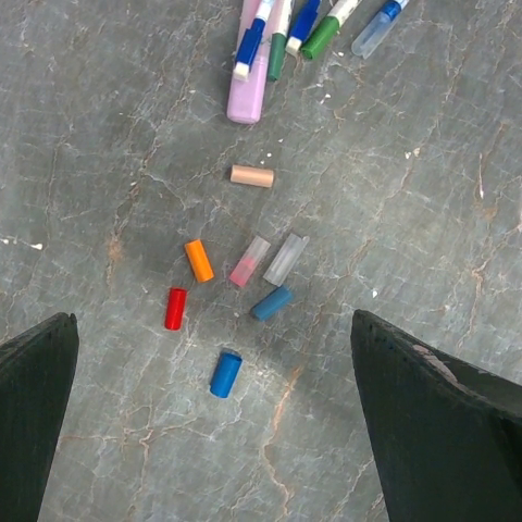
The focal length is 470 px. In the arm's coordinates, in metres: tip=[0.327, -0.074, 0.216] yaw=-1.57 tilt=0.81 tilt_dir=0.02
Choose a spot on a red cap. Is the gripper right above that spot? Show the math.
Red cap: at (177, 293)
Going straight down, the gripper lands at: (219, 268)
Gap right in the picture ≈ -0.031 m
Gap up in the picture ≈ -0.017 m
Picture right, in the arm's axes = (cos(yaw), sin(yaw)) = (cos(-1.57), sin(-1.57)) = (0.001, -1.000)
Picture up, in the arm's axes = (-sin(yaw), cos(yaw)) = (1.000, 0.001)
Move = gap right · picture right + gap up · picture up = -0.031 · (0.001, -1.000) + (-0.017) · (1.000, 0.001) = (-0.017, 0.031) m
Target = tip + move = (0.327, -0.074) + (-0.017, 0.031) = (0.310, -0.043) m
Distance to move = √((-0.017)² + 0.031²) = 0.035 m
Lined up (within 0.02 m)? 0.035 ≥ 0.02, so no
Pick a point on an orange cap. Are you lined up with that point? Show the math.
Orange cap: at (196, 255)
Going straight down, the gripper lands at: (219, 268)
Gap right in the picture ≈ -0.017 m
Gap up in the picture ≈ 0.011 m
Picture right, in the arm's axes = (cos(yaw), sin(yaw)) = (cos(-1.57), sin(-1.57)) = (0.001, -1.000)
Picture up, in the arm's axes = (-sin(yaw), cos(yaw)) = (1.000, 0.001)
Move = gap right · picture right + gap up · picture up = -0.017 · (0.001, -1.000) + 0.011 · (1.000, 0.001) = (0.011, 0.017) m
Target = tip + move = (0.327, -0.074) + (0.011, 0.017) = (0.338, -0.057) m
Distance to move = √(0.011² + 0.017²) = 0.02025 m
Lined up (within 0.02 m)? 0.02025 ≥ 0.02, so no
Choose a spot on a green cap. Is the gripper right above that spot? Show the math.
Green cap: at (280, 40)
Going straight down, the gripper lands at: (219, 268)
Gap right in the picture ≈ 0.043 m
Gap up in the picture ≈ 0.161 m
Picture right, in the arm's axes = (cos(yaw), sin(yaw)) = (cos(-1.57), sin(-1.57)) = (0.001, -1.000)
Picture up, in the arm's axes = (-sin(yaw), cos(yaw)) = (1.000, 0.001)
Move = gap right · picture right + gap up · picture up = 0.043 · (0.001, -1.000) + 0.161 · (1.000, 0.001) = (0.161, -0.043) m
Target = tip + move = (0.327, -0.074) + (0.161, -0.043) = (0.488, -0.117) m
Distance to move = √(0.161² + (-0.043)²) = 0.167 m
Lined up (within 0.02 m)? 0.167 ≥ 0.02, so no
